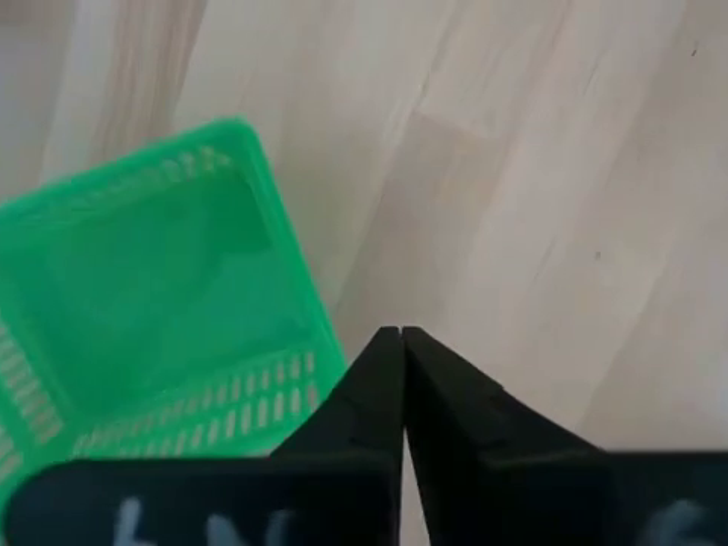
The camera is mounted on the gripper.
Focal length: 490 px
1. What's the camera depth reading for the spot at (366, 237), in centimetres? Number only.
22.3
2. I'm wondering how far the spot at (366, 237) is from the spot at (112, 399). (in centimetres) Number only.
14.5
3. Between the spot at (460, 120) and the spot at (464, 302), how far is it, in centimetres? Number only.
8.3
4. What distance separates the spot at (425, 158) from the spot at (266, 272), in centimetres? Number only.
8.7
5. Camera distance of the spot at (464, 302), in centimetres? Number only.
23.4
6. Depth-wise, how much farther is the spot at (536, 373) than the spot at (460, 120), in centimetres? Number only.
3.2
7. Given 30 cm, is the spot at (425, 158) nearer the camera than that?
yep
